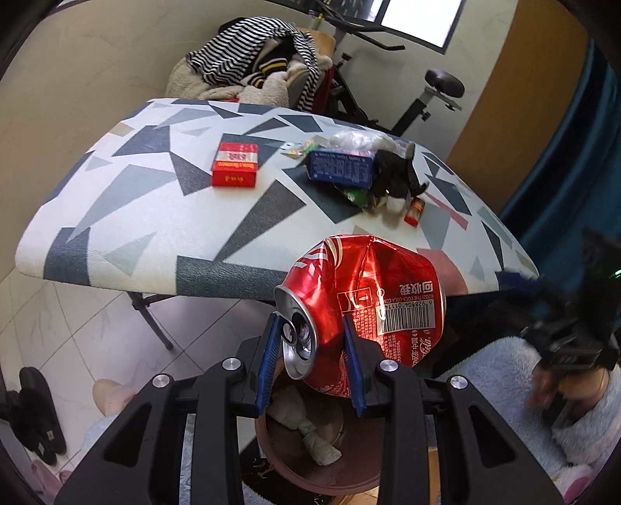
> The surface at (x=348, y=271) and the surface at (x=228, y=220): which is further from the camera?
The surface at (x=228, y=220).
> distance from camera to the surface at (x=328, y=196)? Report lengths in cm.
31.5 centimeters.
> The surface at (x=293, y=236) or the surface at (x=456, y=315), which one's closer?
The surface at (x=293, y=236).
> Between the surface at (x=328, y=196) and the surface at (x=259, y=353), how far is it? Report lengths in cm.
26.2 centimeters.
